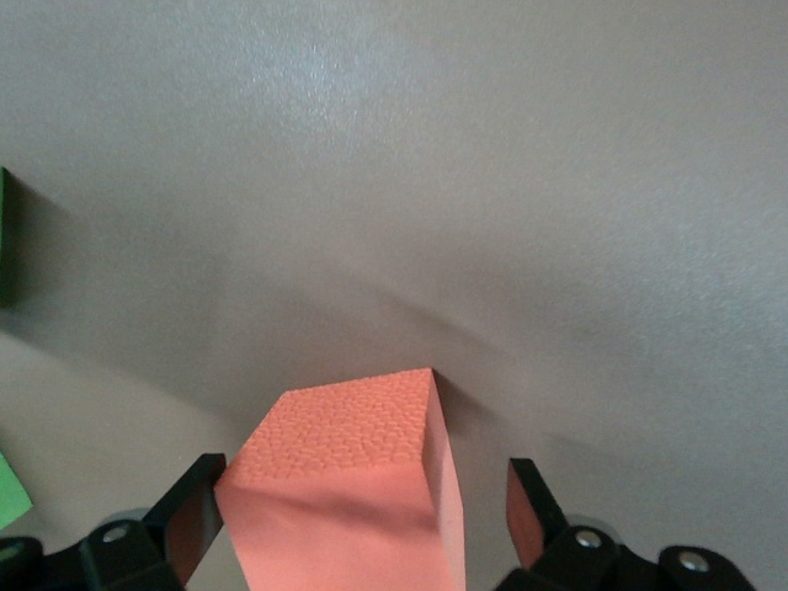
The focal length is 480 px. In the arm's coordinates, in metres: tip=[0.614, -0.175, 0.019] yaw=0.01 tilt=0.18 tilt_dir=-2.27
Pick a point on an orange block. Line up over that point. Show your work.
Orange block: at (351, 486)
Where the gripper would land: (367, 481)
Error right in the image ≈ 0.002 m
Error up in the image ≈ 0.020 m
Image right, in the arm's axes = (cos(yaw), sin(yaw)) = (cos(0.01), sin(0.01)) = (1.000, 0.010)
Image up, in the arm's axes = (-sin(yaw), cos(yaw)) = (-0.010, 1.000)
Move = error right × image right + error up × image up = 0.002 × (1.000, 0.010) + 0.020 × (-0.010, 1.000) = (0.002, 0.020) m
New position = tip + move = (0.614, -0.175) + (0.002, 0.020) = (0.616, -0.155) m
Length of the move = √(0.002² + 0.020²) = 0.02010 m
Lined up before the move (within 0.02 m)? 0.02010 ≥ 0.02, so no
